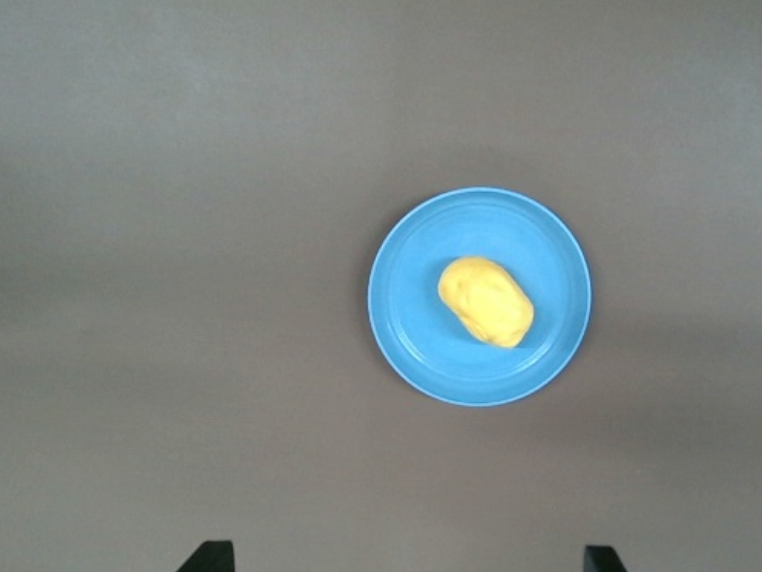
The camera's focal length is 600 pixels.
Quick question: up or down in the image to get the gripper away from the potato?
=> Down
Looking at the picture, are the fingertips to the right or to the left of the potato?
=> Left
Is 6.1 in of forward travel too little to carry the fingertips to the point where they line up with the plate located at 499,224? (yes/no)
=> Yes
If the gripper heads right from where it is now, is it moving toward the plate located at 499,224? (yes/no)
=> Yes
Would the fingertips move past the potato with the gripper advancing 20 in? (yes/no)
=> Yes
